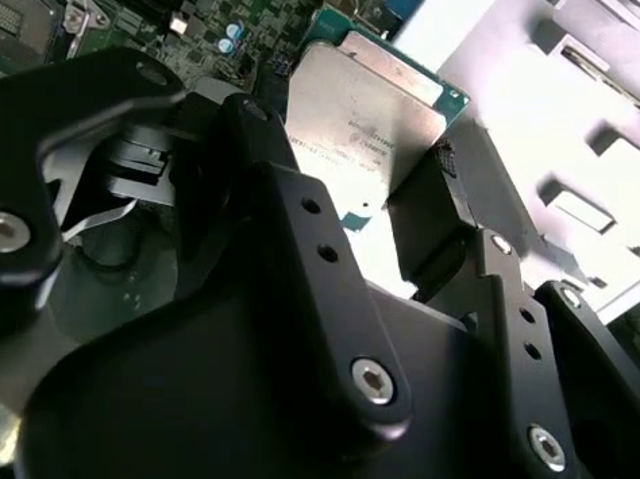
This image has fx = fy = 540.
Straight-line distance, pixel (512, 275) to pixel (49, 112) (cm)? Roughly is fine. approx 9 centimetres
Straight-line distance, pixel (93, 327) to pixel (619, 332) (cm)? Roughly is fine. approx 163 centimetres
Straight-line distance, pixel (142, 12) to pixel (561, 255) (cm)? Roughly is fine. approx 33 centimetres
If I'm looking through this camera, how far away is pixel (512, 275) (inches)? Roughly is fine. Approximately 5 inches.
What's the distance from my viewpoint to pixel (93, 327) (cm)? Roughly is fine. Its depth is about 30 centimetres.
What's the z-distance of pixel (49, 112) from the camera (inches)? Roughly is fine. 3 inches, roughly.
